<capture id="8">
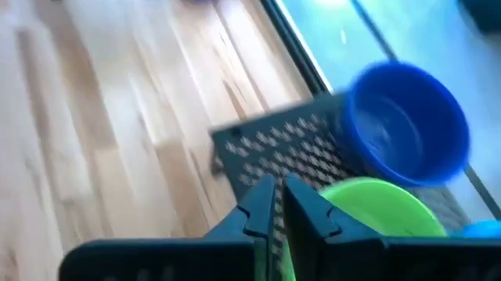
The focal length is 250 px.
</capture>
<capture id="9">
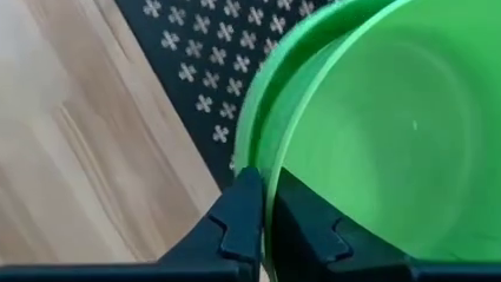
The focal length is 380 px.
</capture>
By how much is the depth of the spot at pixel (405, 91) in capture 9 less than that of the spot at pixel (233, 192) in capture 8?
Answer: 8.0 centimetres.
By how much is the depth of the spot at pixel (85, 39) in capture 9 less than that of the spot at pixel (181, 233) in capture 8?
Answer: 4.6 centimetres.
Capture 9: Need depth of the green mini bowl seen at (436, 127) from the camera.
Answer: Around 15.1 centimetres.
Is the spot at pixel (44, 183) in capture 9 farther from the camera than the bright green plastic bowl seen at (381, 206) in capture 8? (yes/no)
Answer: Yes.
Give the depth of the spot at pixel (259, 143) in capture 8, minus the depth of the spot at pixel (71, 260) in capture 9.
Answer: -5.6 centimetres.
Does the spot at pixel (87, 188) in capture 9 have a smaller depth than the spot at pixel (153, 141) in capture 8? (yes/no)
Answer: Yes.
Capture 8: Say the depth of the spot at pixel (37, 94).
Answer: Around 34.6 centimetres.
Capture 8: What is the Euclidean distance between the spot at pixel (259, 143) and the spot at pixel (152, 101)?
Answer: Around 21.7 centimetres.
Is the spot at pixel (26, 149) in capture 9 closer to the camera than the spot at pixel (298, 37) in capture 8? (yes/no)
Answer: Yes.
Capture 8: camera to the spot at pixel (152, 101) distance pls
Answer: Around 37.8 centimetres.
